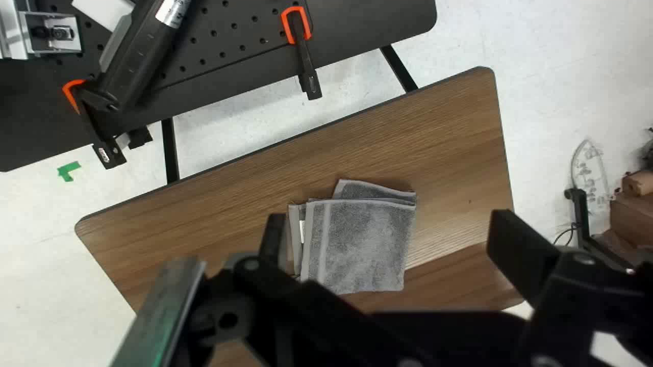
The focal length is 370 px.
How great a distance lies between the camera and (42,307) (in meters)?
1.399

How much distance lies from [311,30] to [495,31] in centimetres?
88.2

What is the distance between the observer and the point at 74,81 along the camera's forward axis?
434 mm

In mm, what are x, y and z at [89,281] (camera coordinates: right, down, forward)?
(-879, 353, 1376)

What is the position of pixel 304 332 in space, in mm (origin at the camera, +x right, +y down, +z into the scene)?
(-6, 35, 88)

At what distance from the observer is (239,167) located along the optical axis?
0.527m

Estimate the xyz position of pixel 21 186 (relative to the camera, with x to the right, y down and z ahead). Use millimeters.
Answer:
(-997, 4, 1218)

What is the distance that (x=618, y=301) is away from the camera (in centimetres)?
11.1

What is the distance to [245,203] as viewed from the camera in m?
0.549

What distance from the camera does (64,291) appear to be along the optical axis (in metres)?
1.382

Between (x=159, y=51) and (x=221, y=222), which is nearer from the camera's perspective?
(x=159, y=51)

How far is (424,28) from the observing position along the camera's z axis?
0.469m

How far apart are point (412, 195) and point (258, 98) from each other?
75.3 cm

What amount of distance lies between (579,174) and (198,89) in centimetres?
136.6

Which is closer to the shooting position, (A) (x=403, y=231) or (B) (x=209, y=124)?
(A) (x=403, y=231)

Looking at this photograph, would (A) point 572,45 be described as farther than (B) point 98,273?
No

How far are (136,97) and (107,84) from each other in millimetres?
30

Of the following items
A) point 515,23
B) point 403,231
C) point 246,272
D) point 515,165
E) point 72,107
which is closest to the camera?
point 246,272

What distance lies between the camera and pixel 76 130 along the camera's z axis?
0.473 meters

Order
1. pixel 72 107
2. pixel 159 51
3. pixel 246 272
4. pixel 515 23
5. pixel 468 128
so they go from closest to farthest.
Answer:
1. pixel 246 272
2. pixel 159 51
3. pixel 72 107
4. pixel 468 128
5. pixel 515 23

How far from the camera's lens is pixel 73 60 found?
1.426 ft

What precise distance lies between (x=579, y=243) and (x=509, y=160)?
46.0 cm

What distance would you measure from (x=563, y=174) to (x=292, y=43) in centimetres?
124.8
